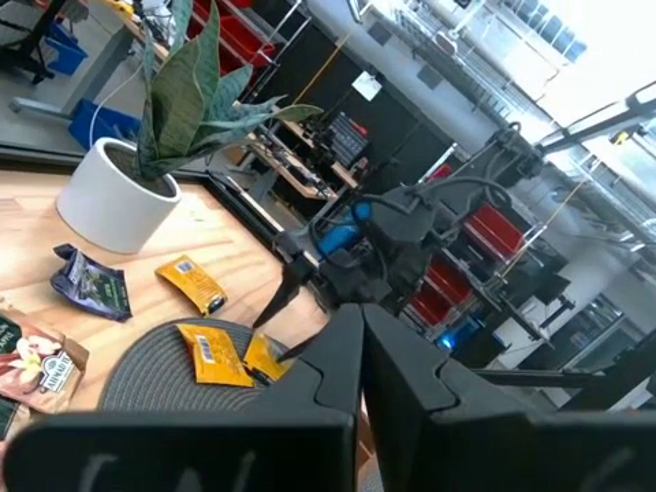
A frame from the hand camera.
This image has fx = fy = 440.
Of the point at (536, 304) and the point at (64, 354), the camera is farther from the point at (536, 304).
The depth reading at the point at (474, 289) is 4.12 metres.
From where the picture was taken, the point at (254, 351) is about 0.47 metres away.
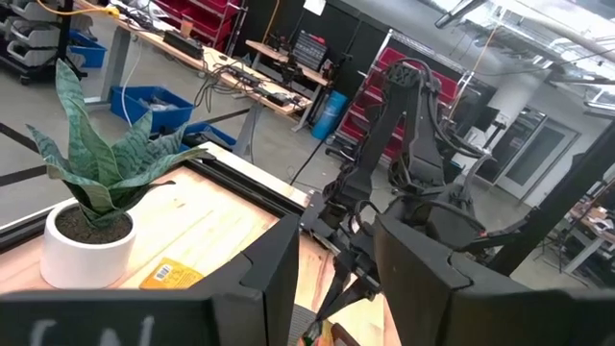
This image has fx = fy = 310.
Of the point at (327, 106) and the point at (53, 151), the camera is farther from the point at (327, 106).
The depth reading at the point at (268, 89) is 2.11 metres.
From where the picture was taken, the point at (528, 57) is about 4.24 metres away.
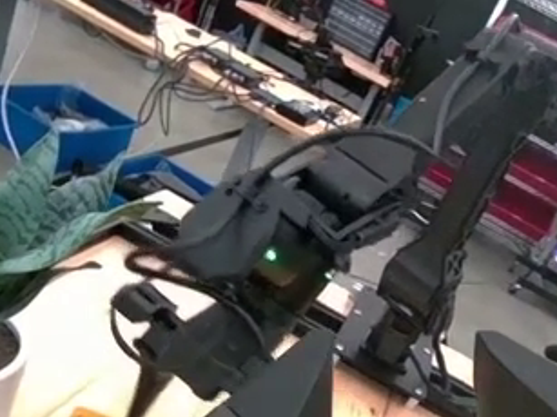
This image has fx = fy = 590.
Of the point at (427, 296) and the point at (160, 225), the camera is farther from the point at (160, 225).
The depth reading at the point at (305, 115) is 2.05 metres.
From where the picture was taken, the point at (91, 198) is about 0.41 metres away.
